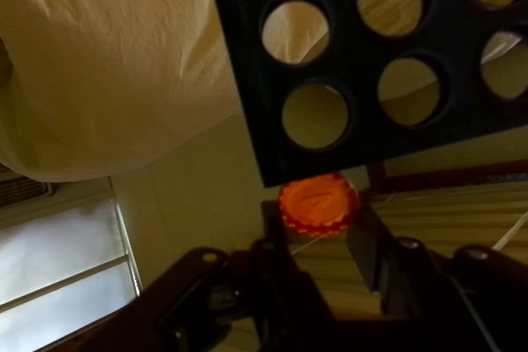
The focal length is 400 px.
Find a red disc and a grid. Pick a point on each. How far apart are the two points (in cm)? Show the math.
Red disc: pixel (317, 205), depth: about 15.6 cm
Grid: pixel (358, 142), depth: about 15.5 cm
Gap in the image plane: about 2.9 cm
Depth gap = 15.6 - 15.5 = 0.1 cm
Straight-line distance = sqrt(gap in the image plane^2 + depth gap^2) = sqrt(2.9^2 + 0.1^2) = 2.9 cm
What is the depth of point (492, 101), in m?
0.15
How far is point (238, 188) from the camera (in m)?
1.60
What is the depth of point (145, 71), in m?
0.41
